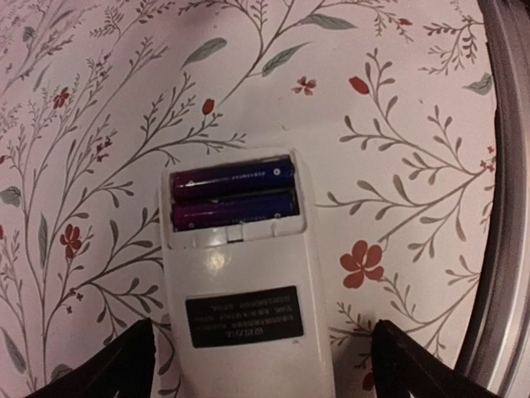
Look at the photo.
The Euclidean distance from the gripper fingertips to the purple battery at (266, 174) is 2 in.
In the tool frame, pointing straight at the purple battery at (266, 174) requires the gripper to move up.
